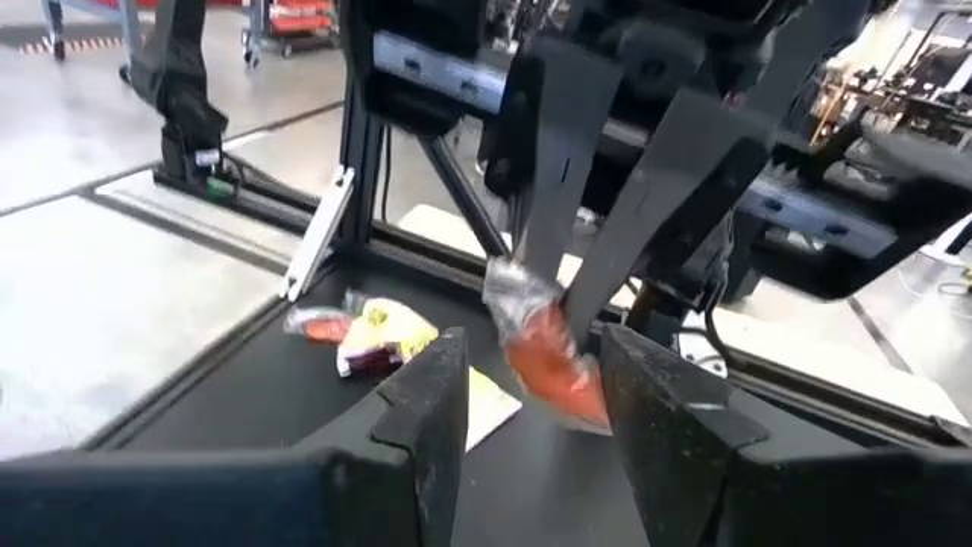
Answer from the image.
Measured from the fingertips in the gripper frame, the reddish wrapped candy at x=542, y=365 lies 0.3 cm to the right, 0.4 cm down and 0.2 cm forward.
